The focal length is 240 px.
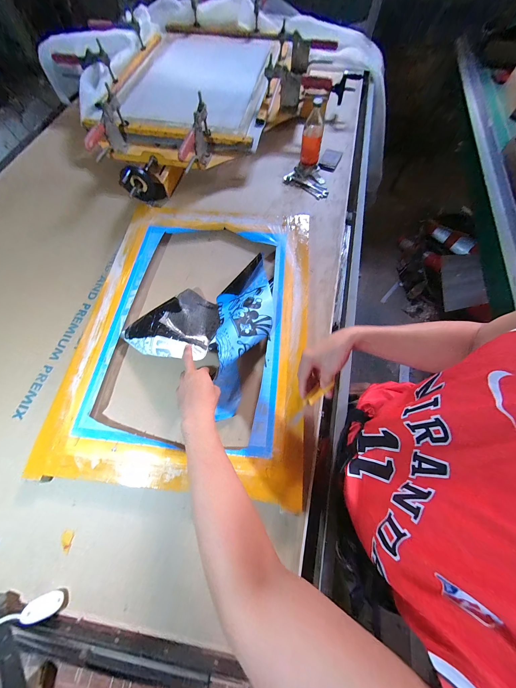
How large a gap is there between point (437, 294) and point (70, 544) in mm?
1997

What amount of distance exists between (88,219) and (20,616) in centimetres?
90.6

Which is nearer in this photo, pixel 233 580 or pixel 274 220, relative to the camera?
pixel 233 580

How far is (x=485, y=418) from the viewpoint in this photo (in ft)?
0.708

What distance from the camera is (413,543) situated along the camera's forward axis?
8.66 inches

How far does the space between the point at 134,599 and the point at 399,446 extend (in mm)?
512

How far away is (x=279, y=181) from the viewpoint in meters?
0.804

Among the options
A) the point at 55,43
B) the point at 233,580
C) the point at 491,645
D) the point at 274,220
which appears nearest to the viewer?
the point at 491,645

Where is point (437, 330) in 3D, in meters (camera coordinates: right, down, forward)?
(0.305, -0.023, 0.403)

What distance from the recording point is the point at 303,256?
0.668 m

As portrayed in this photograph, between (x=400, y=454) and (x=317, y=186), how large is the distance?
0.825 m

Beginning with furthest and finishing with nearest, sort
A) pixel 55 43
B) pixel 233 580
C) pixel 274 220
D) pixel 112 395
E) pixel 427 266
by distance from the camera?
pixel 427 266 → pixel 55 43 → pixel 274 220 → pixel 112 395 → pixel 233 580

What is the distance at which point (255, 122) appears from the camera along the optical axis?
793 millimetres

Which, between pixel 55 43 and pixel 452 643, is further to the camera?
pixel 55 43

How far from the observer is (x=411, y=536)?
0.746 feet

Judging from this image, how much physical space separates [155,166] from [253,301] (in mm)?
594

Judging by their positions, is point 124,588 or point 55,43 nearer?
point 124,588

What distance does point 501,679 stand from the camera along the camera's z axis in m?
0.127

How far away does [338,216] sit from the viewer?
28.74 inches

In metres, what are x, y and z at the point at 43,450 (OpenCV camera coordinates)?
(-0.425, 0.209, 0.475)

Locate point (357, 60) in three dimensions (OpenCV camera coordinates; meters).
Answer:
(0.444, -1.267, 1.053)

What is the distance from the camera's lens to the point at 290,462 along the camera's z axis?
46.5cm

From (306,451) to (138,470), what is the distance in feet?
1.095
